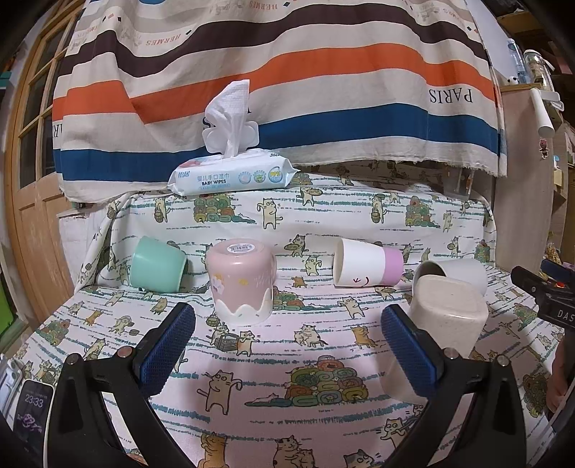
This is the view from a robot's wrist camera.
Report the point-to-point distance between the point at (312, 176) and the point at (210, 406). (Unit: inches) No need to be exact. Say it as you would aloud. Seventeen inches
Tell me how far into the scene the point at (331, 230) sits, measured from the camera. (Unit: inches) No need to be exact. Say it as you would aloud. Fifteen inches
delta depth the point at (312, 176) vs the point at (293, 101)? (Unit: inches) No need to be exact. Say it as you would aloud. Four inches
